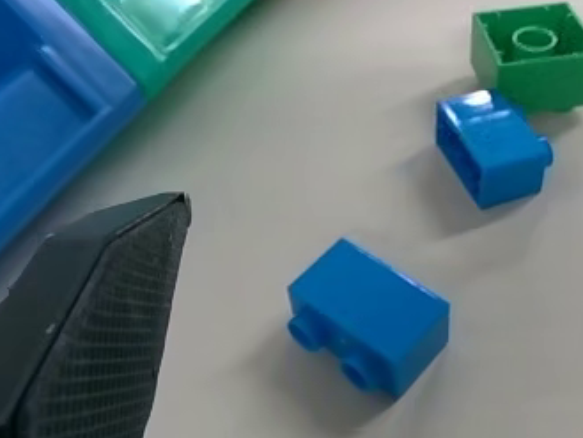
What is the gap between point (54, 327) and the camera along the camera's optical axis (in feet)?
0.222

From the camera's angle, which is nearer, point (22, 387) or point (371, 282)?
point (22, 387)

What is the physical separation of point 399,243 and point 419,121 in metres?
0.052

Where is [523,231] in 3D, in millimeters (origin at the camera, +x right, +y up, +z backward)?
(63, -3, -185)

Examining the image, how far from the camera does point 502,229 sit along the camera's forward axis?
18.7 centimetres

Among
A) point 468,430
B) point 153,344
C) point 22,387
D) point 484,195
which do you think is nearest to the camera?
point 22,387

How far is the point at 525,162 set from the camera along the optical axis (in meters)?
0.184

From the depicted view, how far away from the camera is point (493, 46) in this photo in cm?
22.4

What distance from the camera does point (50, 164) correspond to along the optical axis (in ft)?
0.589

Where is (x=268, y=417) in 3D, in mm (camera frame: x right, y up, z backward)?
(-5, -44, -160)

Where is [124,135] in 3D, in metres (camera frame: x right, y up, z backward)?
(-0.054, 0.028, -0.238)

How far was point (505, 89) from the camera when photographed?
0.680 feet

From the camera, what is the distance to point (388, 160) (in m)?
0.212

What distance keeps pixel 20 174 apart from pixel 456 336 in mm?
111

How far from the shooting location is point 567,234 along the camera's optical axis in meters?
0.182

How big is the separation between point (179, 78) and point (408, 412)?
15.2cm

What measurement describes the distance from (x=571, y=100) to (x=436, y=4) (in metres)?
0.081

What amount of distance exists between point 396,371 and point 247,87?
131 millimetres

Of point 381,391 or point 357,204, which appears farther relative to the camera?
point 357,204

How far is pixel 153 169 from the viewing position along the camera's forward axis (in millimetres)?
225

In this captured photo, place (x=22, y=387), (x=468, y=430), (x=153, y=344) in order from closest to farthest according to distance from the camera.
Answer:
(x=22, y=387) < (x=153, y=344) < (x=468, y=430)

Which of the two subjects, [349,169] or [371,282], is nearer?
[371,282]

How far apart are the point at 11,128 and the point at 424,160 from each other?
113 mm
